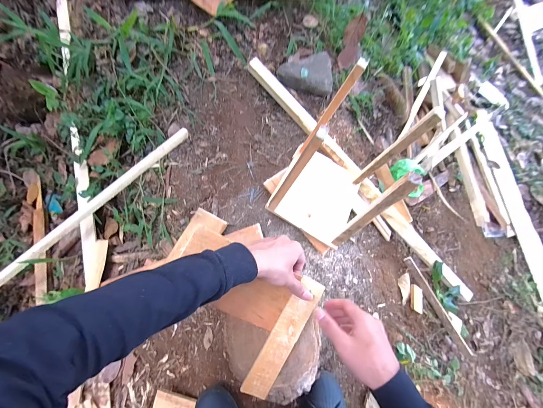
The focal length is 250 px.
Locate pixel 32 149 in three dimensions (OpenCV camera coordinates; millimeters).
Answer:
(-909, -208, 957)

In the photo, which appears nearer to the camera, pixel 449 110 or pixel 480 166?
pixel 449 110

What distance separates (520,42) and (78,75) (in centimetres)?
276.5

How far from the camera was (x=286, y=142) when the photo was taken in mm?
766

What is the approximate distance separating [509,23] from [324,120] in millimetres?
2406

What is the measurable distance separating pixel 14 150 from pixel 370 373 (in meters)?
1.361

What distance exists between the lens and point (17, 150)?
971 mm

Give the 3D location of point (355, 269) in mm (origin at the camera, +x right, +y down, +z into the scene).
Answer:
(230, 177, 685)

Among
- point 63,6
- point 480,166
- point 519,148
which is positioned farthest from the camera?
point 519,148

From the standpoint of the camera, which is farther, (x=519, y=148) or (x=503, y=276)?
(x=519, y=148)

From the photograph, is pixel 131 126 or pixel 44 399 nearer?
pixel 44 399

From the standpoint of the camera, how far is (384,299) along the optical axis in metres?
0.684

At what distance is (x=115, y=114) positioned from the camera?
71.4 cm

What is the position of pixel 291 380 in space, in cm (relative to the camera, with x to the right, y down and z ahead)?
(3.5, 30.2, 43.2)

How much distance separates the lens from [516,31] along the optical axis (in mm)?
1878

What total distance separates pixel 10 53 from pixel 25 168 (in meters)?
0.560

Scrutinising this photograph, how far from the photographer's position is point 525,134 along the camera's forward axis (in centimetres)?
149.7

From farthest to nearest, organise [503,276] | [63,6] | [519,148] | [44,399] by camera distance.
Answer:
[519,148] → [63,6] → [503,276] → [44,399]

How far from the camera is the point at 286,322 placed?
0.425m

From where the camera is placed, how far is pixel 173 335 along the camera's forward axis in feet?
2.014

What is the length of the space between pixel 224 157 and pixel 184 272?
0.512 meters

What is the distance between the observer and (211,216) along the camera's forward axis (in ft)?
2.208

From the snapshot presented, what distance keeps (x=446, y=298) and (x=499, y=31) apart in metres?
2.267
